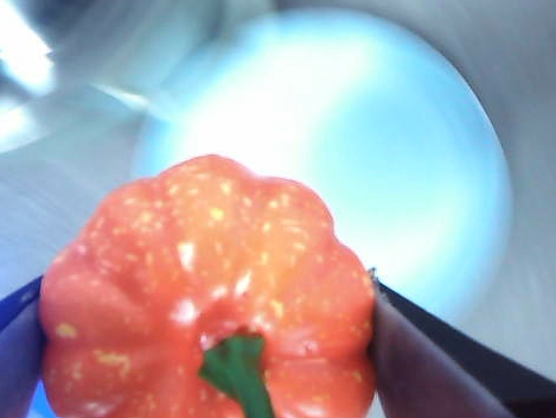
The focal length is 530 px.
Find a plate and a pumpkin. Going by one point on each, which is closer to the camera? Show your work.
Plate: pixel (352, 166), depth ~ 32.2 cm
Pumpkin: pixel (210, 309), depth ~ 10.2 cm
Depths: 10.2 < 32.2
Closer to the camera: pumpkin
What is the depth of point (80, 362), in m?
0.104
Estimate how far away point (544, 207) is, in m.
0.316
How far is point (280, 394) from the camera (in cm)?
10.6
